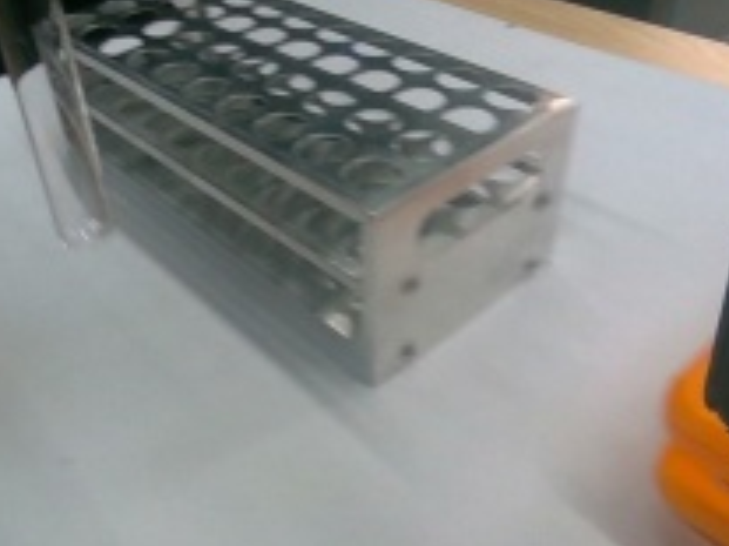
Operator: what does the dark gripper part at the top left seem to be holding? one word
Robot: tube
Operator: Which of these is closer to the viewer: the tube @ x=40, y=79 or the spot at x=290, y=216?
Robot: Depth-wise, of the tube @ x=40, y=79 and the spot at x=290, y=216, the nearer is the tube @ x=40, y=79.
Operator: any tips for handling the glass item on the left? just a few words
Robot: grip gently, it can break
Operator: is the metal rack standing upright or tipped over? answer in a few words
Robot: standing upright on the table
